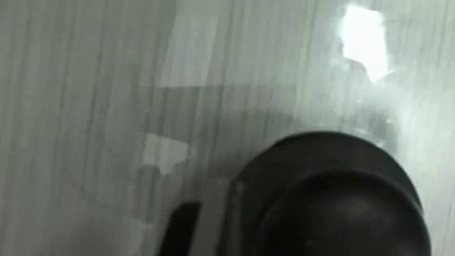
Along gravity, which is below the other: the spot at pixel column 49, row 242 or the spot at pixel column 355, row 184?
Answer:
spot at pixel column 49, row 242
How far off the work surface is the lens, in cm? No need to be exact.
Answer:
22
